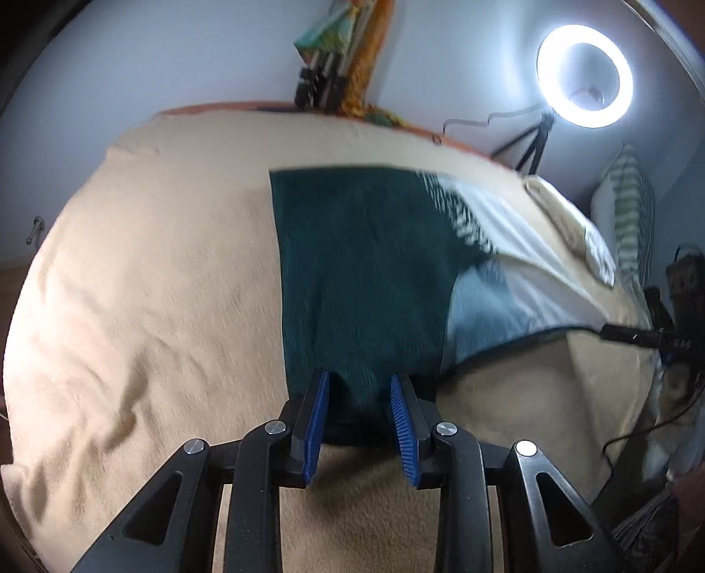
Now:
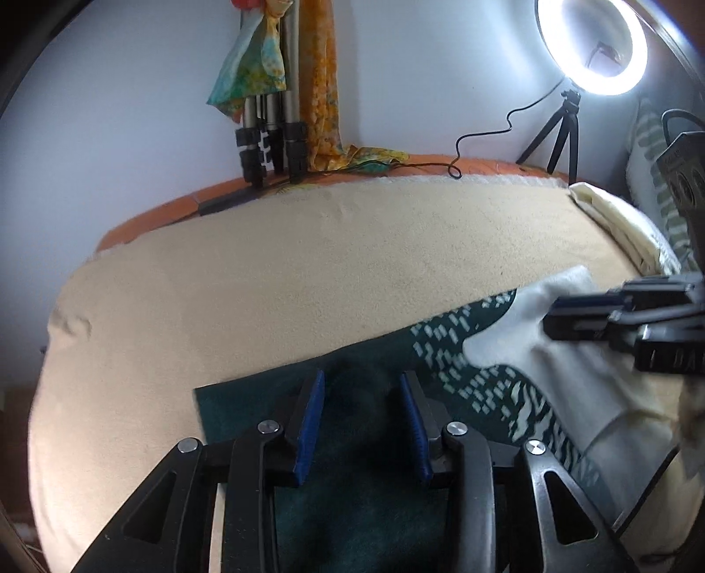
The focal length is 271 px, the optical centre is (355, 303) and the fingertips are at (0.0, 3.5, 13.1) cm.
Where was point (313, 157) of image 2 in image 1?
[344, 102]
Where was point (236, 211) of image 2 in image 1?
[287, 116]
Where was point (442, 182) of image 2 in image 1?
[426, 142]
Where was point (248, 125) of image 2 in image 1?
[312, 67]
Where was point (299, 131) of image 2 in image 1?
[343, 82]
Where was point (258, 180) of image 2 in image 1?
[302, 105]
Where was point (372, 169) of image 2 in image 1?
[380, 122]
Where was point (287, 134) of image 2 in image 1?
[334, 81]
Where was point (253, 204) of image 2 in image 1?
[298, 114]
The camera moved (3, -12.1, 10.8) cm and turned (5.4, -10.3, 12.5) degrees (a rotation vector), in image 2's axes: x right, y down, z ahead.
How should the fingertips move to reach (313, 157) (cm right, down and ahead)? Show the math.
In image 1: (344, 102)
Lens distortion: too large to triangulate
Depth by eye: about 27.9 cm
Right of the camera: about -4.8 cm
Down from the camera: about -17.0 cm
From the fingertips = (right, down, depth) - fingertips = (-4.8, -17.0, 27.9) - (0.0, 3.5, 13.1) = (-4.8, -20.5, 14.8) cm
Between the fingers? no
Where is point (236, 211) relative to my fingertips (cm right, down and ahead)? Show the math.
In image 1: (287, 116)
Lens distortion: too large to triangulate
Depth by eye: about 24.2 cm
Right of the camera: about -11.9 cm
Down from the camera: about -9.2 cm
From the fingertips = (right, down, depth) - fingertips = (-11.9, -9.2, 24.2) - (0.0, 3.5, 13.1) = (-11.9, -12.7, 11.1) cm
Between the fingers? no
